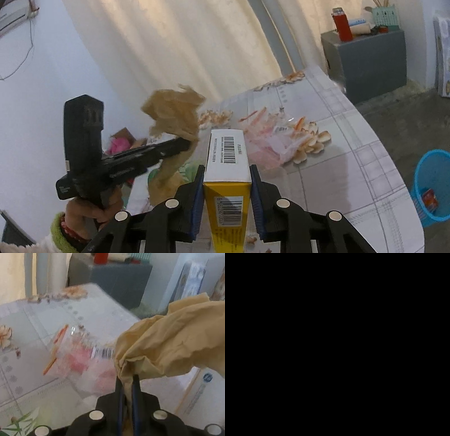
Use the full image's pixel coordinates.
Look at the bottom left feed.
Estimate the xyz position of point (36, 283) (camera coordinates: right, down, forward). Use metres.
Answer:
(-0.459, -0.359, 0.924)

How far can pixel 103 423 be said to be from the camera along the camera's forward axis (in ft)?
0.242

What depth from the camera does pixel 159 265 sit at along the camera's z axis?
1.268 meters

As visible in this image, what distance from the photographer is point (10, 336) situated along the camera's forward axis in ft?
1.061

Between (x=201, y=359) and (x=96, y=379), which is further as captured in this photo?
(x=96, y=379)

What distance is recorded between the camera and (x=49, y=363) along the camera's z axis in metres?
0.304

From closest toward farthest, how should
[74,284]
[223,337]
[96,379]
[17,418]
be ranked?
[223,337], [17,418], [96,379], [74,284]

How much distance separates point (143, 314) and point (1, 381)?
1253 mm

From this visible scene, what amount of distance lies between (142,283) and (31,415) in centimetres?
121.8

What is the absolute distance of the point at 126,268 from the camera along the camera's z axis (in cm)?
103.1

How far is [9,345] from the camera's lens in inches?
12.05

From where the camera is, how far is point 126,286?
116.2 cm

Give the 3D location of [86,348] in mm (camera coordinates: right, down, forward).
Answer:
(-52, 9, 345)

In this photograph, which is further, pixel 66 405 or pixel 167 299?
pixel 167 299

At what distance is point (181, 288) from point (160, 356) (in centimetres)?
140.2

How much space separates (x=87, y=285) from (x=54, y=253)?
507 mm

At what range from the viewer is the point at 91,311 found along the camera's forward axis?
1.441 feet
